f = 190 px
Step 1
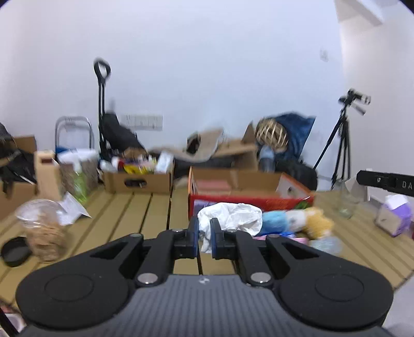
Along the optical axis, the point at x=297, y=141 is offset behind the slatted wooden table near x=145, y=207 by 53 centimeters.
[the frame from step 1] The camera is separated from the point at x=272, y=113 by 118 centimeters.
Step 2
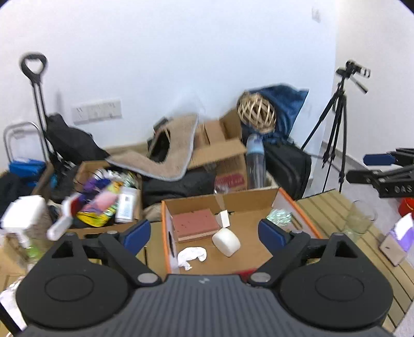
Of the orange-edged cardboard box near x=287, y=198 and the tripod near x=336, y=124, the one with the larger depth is the tripod.
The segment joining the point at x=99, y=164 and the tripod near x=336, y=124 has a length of 119 centimeters.
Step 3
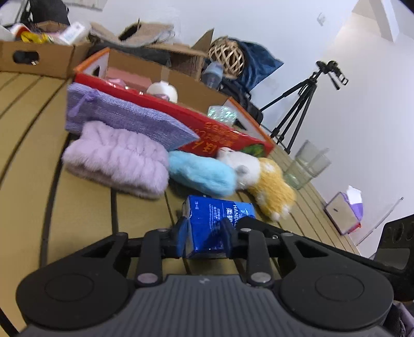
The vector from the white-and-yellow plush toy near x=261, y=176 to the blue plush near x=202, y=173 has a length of 11 centimeters.
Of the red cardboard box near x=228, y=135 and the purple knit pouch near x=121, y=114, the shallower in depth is the purple knit pouch.
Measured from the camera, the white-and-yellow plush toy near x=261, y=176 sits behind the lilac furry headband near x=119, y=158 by 12 centimeters.
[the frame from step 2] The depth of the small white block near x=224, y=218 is 47 centimeters.
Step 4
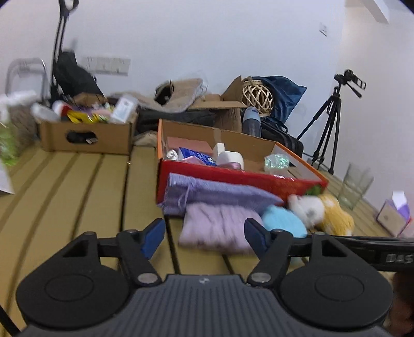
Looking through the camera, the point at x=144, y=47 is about 76 centimeters away.
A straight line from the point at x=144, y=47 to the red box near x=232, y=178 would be 86 centimeters long.
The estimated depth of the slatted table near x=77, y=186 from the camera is 25 centimeters.
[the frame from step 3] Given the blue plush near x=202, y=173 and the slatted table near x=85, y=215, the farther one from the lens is the blue plush.
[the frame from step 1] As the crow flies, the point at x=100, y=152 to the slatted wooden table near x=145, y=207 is 51 centimeters.
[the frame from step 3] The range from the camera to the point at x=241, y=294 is 5 centimeters.
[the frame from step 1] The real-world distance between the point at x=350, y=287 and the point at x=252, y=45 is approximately 135 centimeters.
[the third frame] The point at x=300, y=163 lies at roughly 42 centimeters from the camera.
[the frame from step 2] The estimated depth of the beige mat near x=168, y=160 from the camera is 60 centimeters.
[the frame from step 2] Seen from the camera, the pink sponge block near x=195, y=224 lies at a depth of 45 centimeters.
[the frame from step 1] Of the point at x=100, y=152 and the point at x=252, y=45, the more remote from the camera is the point at x=252, y=45.
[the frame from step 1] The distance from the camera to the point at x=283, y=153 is 106 centimeters.
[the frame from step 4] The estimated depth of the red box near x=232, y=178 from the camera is 27 centimeters.
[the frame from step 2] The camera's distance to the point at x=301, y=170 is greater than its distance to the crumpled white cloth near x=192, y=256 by 42 centimeters.
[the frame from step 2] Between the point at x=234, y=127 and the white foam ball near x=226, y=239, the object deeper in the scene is the point at x=234, y=127.
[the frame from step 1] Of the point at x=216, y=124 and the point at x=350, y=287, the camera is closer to the point at x=350, y=287.
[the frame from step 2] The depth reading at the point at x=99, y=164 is 61 centimeters.
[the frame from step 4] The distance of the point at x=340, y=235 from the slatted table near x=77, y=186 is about 43 centimeters.
